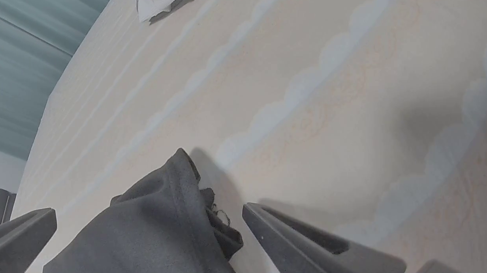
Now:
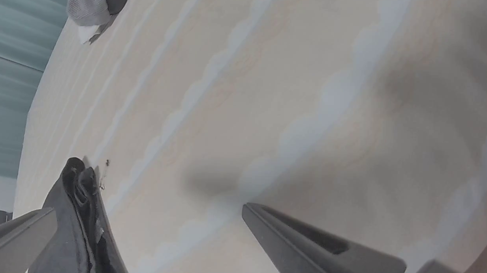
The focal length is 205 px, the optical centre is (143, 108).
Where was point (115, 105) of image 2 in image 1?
[223, 124]
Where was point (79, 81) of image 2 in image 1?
[130, 71]
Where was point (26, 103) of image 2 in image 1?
[49, 85]
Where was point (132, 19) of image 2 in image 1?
out of view
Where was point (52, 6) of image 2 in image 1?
out of view
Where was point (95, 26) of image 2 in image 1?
out of view
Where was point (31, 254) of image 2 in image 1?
on the gripper
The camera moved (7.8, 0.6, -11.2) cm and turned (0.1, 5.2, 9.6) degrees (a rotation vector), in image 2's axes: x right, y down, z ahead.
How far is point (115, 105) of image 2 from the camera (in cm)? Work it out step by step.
In image 1: (223, 124)
Lens distortion: small
With the camera's turn undone = (223, 124) rotated by (-0.1, -5.2, -9.6) degrees = (204, 112)
Shift in x = 204 − 115 = 89 px
Pixels from centre = 204 − 143 = 61 px
Depth = (focal length × move right − pixels from centre × move ahead) ÷ shift = (205 × 7.8 − 61 × (-11.2)) ÷ 89 = (1599 − (-683.2)) ÷ 89 = 2282.2 ÷ 89 = 25.6 cm
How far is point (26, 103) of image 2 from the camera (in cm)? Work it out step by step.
In image 1: (49, 85)
Lens distortion: too large to triangulate
Depth ≈ 172.9 cm
